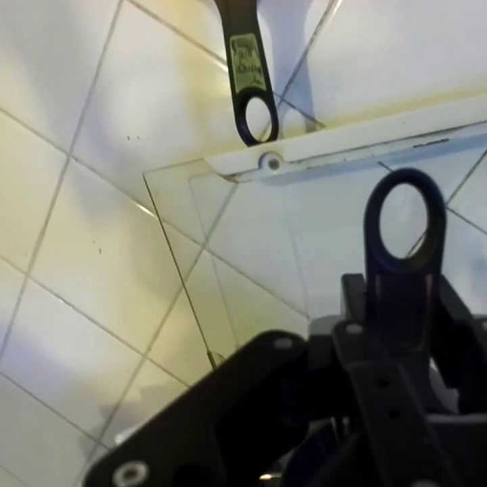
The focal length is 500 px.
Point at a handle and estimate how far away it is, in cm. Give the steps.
Location: (238, 48)
Endpoints: (229, 73), (267, 67)
Size in pixels = sqrt((267 - 229)**2 + (73 - 67)**2) = 38 px
True size ~ 1.9 cm
Depth = focal length * true size / size in pixels = 500 * 1.9 / 38 = 25.0 cm
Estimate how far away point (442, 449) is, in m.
0.08
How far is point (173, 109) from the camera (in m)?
0.30
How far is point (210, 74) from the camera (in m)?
0.28
